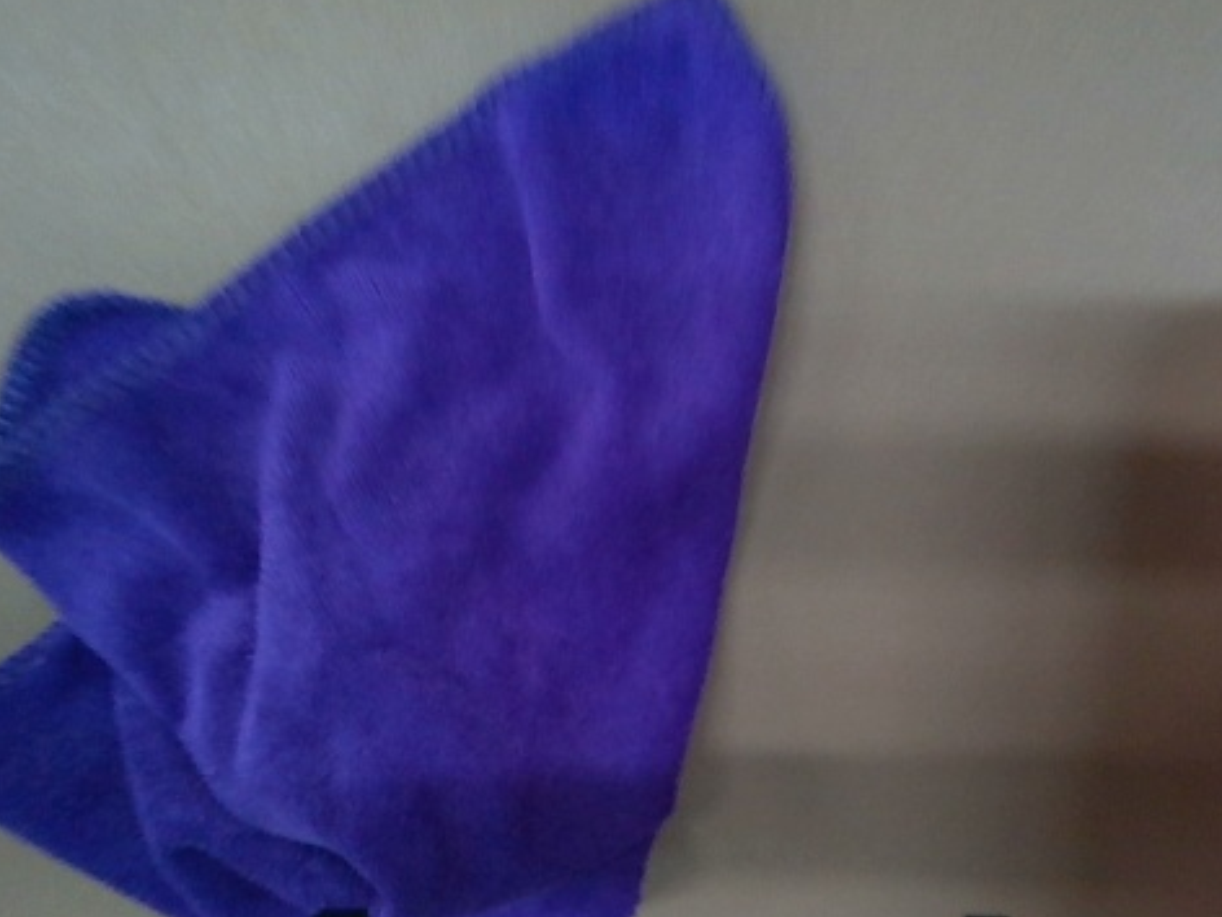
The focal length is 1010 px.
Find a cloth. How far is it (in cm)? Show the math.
Position in the image: (428, 571)
Endpoints: (3, 378), (736, 516)
Apparent size = √((736 − 3)² + (516 − 378)²) = 746 px
Physical size ≈ 16.3 cm
Distance = focal length × physical size / apparent size = 1010 × 16.3 / 746 = 22.1 cm
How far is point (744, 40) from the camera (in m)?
0.199
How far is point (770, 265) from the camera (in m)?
0.208
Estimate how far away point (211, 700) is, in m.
0.214
